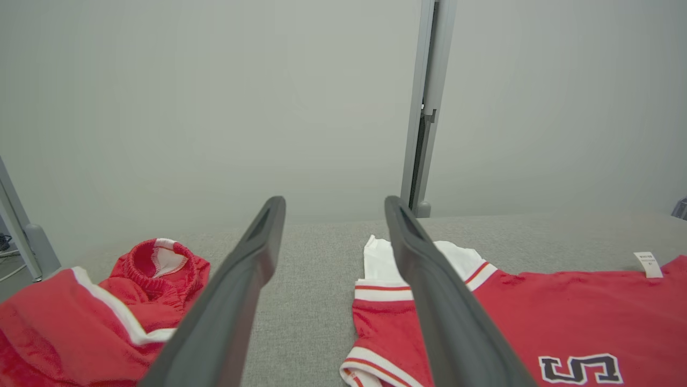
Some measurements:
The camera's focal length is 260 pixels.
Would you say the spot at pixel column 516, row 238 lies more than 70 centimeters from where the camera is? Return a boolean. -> False
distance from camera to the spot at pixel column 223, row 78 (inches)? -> 22.6 inches.
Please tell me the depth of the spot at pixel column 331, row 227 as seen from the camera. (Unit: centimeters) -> 41.5 centimeters.
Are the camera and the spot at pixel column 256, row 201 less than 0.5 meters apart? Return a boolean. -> False
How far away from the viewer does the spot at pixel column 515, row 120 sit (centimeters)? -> 69.4 centimeters.
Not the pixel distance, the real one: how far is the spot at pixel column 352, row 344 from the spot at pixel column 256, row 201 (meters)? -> 0.536 meters.
